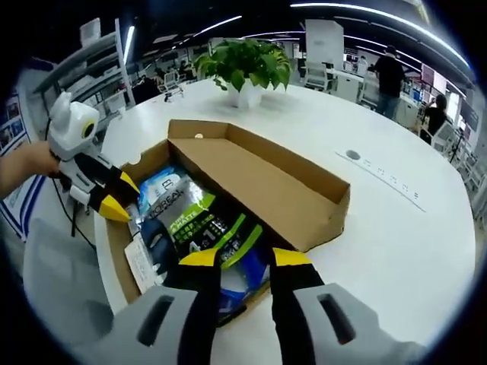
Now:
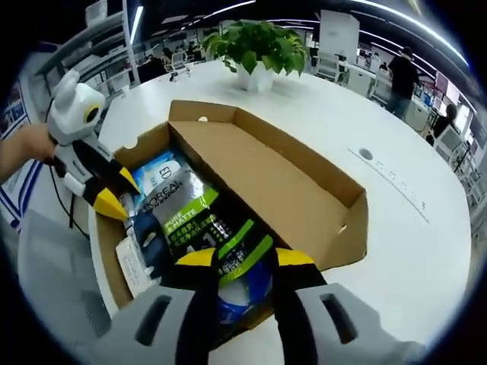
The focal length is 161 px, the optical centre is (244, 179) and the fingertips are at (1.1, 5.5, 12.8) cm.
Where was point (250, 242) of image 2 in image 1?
[243, 233]
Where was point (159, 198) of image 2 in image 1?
[163, 206]
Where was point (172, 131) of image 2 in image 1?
[172, 148]
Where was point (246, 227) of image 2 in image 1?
[240, 221]
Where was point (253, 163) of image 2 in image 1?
[245, 170]
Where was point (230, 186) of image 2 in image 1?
[226, 189]
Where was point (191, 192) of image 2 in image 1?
[191, 198]
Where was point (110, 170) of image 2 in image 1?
[111, 177]
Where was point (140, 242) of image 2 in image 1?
[147, 244]
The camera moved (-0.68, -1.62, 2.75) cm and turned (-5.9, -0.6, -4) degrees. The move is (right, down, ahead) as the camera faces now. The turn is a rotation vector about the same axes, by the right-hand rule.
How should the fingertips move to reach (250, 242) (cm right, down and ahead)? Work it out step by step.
Match in image 1: (243, 233)
Lens distortion: small
With the camera's turn undone = (243, 233) rotated by (5.9, 0.6, 4) degrees = (242, 215)
Parallax in y = 215 - 242 = -27 px
Pixels from centre = 215 - 179 = 36 px
Depth = (focal length · move down - pixels from centre · move ahead) / parallax = (161 · (-1.62) - 36 · 2.75) / (-27) = (-260.82 - 99) / (-27) = -359.82 / (-27) = 13.3 cm
Right of the camera ≈ 0.5 cm
Down from the camera ≈ 5.5 cm
From the fingertips = (right, down, depth) - fingertips = (0.5, 5.5, 13.3) - (1.1, 5.5, 12.8) = (-0.6, 0.0, 0.5) cm
Is that point where the fingertips would close? maybe
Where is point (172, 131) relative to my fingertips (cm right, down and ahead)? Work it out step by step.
Match in image 1: (172, 148)
Lens distortion: small
With the camera's turn undone = (172, 148) rotated by (5.9, 0.6, 4) degrees = (175, 126)
Parallax in y = 126 - 131 = -5 px, too small to triangulate
Depth by eye ≈ 24.0 cm
Right of the camera ≈ -11.9 cm
Down from the camera ≈ -8.0 cm
From the fingertips = (right, down, depth) - fingertips = (-11.9, -8.0, 24.0) - (1.1, 5.5, 12.8) = (-13.0, -13.5, 11.2) cm
Is that point where the fingertips would close? no
